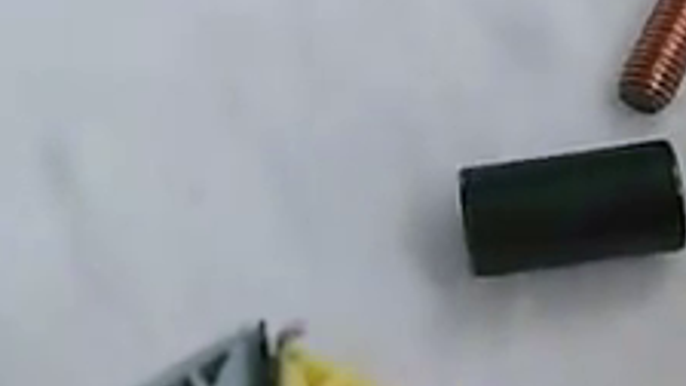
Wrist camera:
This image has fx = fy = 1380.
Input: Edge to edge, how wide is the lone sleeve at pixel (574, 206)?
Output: 1.7 centimetres.
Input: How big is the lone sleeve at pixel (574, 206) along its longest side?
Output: 3.4 centimetres.
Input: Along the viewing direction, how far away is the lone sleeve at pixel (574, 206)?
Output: 21.0 centimetres.
